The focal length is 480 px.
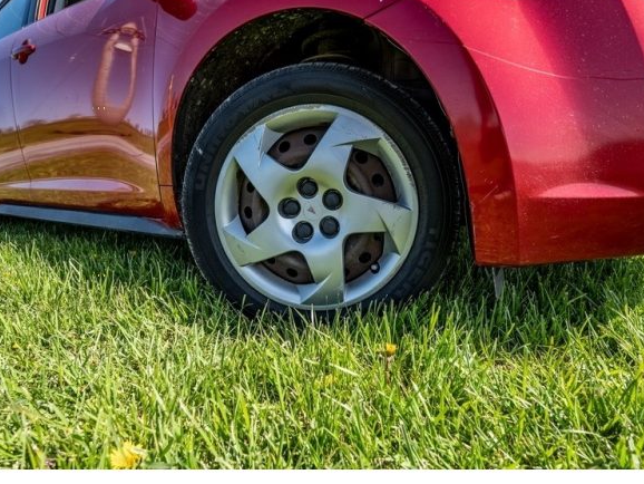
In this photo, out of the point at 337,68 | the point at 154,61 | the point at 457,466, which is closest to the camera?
the point at 457,466

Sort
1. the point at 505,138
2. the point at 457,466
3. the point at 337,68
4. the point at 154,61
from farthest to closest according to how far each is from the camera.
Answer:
the point at 154,61 → the point at 337,68 → the point at 505,138 → the point at 457,466

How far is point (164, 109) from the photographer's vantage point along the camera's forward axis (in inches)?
61.0

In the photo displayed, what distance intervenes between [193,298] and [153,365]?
401mm

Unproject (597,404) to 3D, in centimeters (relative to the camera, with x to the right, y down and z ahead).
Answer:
(57, 34, 103)

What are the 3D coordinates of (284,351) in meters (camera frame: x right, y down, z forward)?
(-0.10, 0.28, 1.25)

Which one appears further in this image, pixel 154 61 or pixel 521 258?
pixel 154 61

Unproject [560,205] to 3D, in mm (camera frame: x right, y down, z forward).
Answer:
(557, -85, 1135)

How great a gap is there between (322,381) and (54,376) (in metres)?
0.67

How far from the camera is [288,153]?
142 centimetres

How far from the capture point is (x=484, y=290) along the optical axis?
5.13 ft

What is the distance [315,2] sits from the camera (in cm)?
125

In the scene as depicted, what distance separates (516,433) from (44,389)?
1050 mm

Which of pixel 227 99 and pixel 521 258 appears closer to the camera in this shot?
pixel 521 258

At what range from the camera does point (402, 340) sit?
4.12 ft

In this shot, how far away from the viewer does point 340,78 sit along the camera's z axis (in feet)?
4.31

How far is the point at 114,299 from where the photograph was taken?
5.30ft

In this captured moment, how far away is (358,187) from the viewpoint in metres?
1.38

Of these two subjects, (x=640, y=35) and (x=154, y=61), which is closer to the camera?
(x=640, y=35)

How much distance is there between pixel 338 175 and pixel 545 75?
0.56m

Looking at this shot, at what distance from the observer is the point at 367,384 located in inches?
44.2

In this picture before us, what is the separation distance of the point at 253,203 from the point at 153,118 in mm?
474

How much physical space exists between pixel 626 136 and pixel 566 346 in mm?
549
